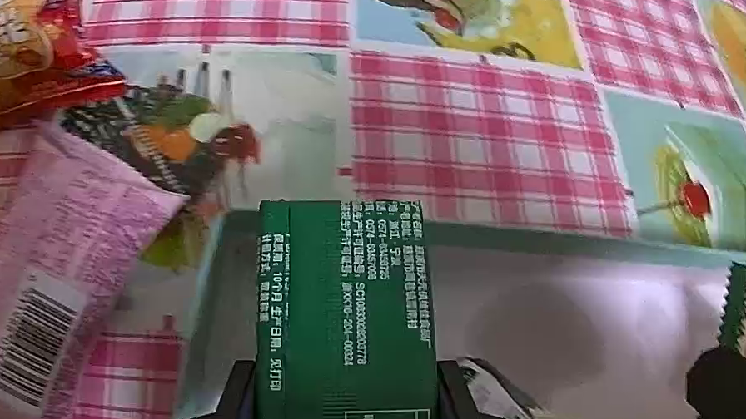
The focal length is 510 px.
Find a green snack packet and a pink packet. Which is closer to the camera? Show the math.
Green snack packet: at (344, 339), depth ≈ 10.9 cm
Pink packet: at (52, 289), depth ≈ 13.1 cm
Depths: 10.9 < 13.1
Answer: green snack packet
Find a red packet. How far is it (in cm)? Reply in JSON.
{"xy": [36, 23], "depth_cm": 15.2}
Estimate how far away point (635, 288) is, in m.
0.183
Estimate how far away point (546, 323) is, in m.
0.174
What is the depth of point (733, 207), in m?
0.212
